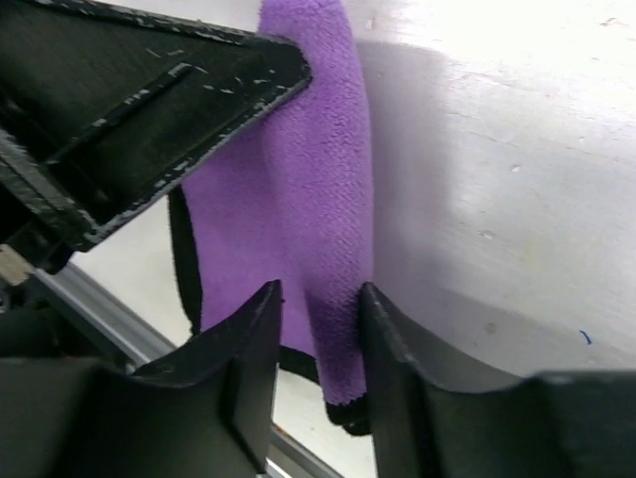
[request] Which is closer to where the photo was taken from, pixel <28, 55> or pixel <35, 334>?
[reply] pixel <28, 55>
[request] Which is closer to where the photo was taken from, pixel <435, 306> or pixel <336, 466>?
[reply] pixel <435, 306>
[request] Which is closer to where the photo was taken from, pixel <110, 88> or pixel <150, 224>?
[reply] pixel <110, 88>
[request] How far is pixel <496, 147> away from pixel <150, 224>? In inches, please. Roughly is fine.
[reply] ~8 inches
[request] Find the depth of pixel <496, 147>. In inches, please. Roughly is fine.
[reply] ~6 inches
[request] How far apart, point to point, are pixel <336, 466> and pixel <35, 334>? In inches, please. Roughly is fine.
[reply] ~11 inches
[request] Kindly provide the distance between pixel <435, 306> and pixel <110, 88>. In inches, please. Roughly is fine.
[reply] ~5 inches
